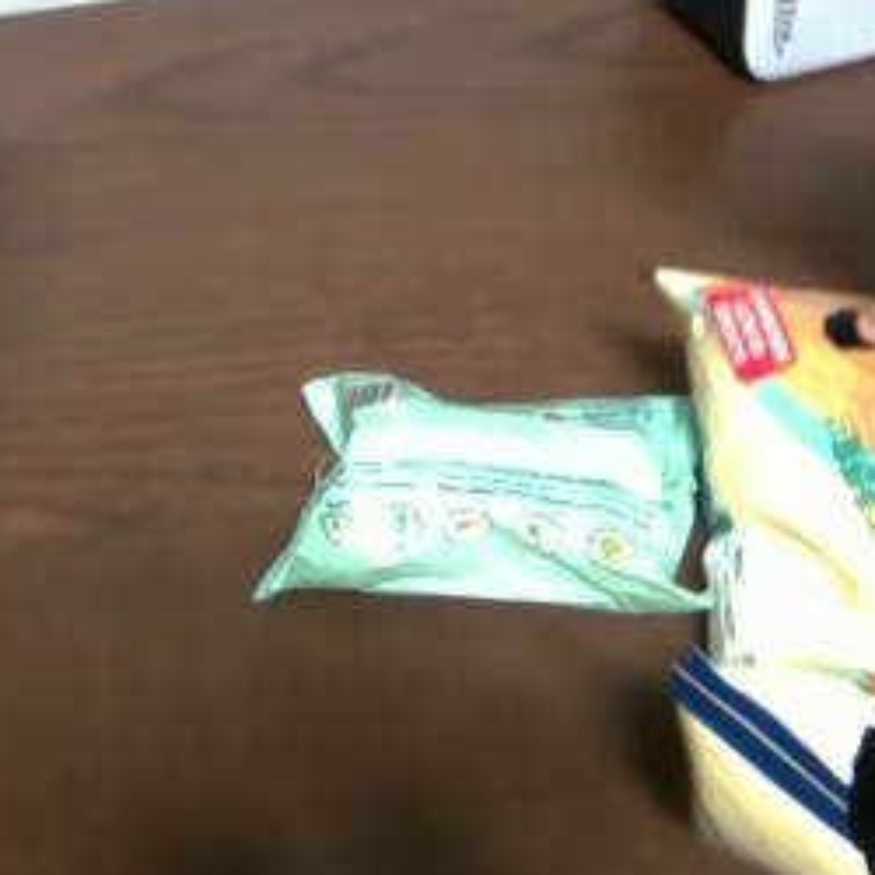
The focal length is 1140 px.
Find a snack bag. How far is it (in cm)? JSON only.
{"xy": [869, 397], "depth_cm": 29.0}
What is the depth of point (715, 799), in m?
0.24
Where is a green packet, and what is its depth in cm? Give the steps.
Position in the image: (495, 502)
Endpoints: (483, 595), (490, 406)
Span in the image = √((490 - 483)² + (595 - 406)²) = 189 px
Real span ≈ 5.6 cm
Depth = focal length · real span / span in the image = 1140 · 5.6 / 189 = 33.8 cm
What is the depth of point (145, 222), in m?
0.46
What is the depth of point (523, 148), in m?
0.47
